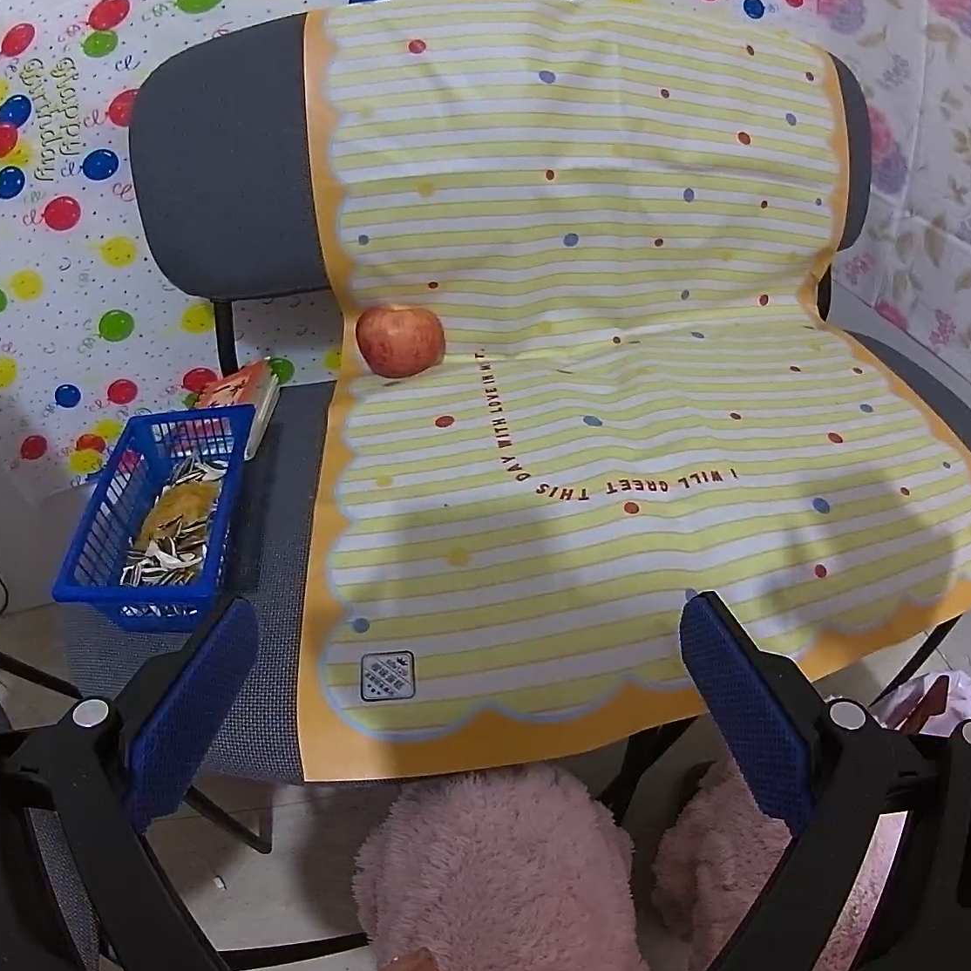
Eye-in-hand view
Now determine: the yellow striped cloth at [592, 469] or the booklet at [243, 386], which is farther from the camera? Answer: the booklet
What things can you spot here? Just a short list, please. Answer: Apple, basket, book, striped cloth, chairs, fluffy pink items
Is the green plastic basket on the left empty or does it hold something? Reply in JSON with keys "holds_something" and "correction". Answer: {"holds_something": true, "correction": "The basket is blue, not green."}
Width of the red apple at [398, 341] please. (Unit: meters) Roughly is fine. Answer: around 0.08 metres
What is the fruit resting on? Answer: A striped cloth draped over grey chairs
